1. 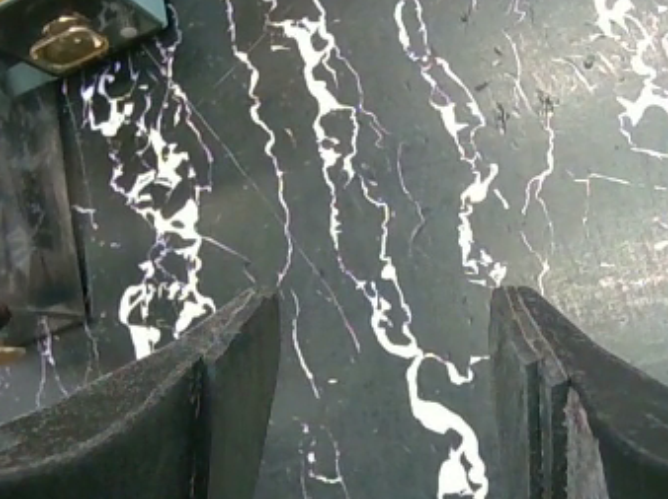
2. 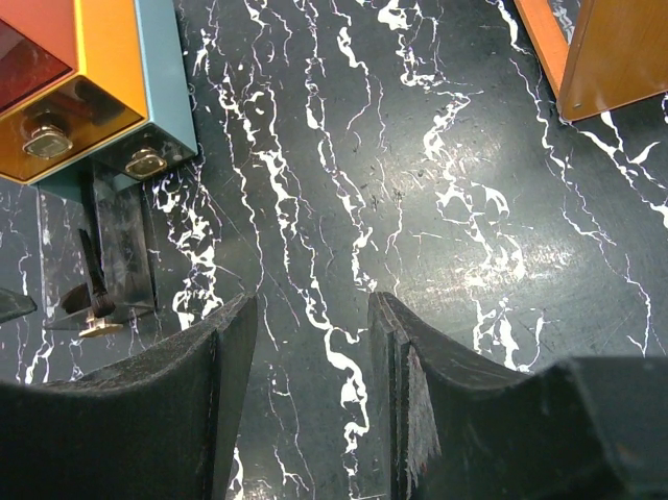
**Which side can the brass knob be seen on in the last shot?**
left

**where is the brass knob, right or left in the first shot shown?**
left

